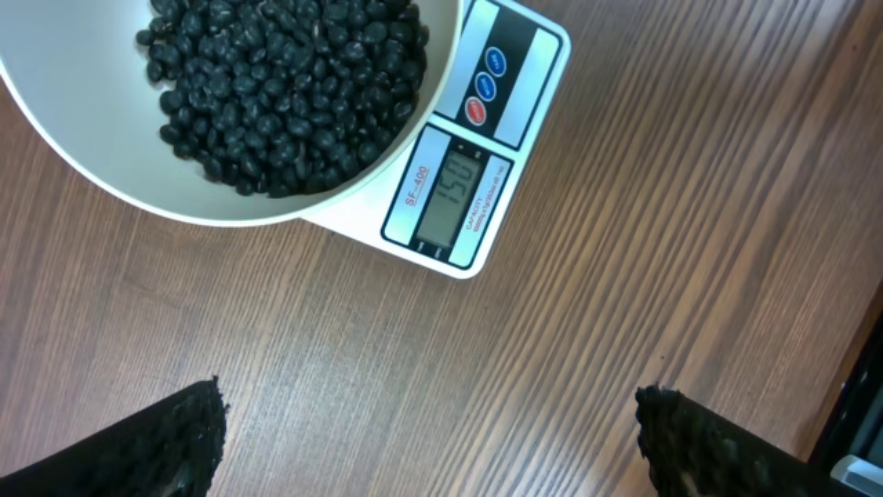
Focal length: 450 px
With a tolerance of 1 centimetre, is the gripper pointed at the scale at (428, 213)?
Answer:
Nope
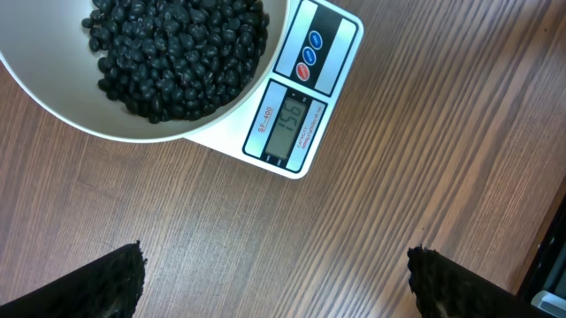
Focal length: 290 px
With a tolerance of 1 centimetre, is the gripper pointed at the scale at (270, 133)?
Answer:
Nope
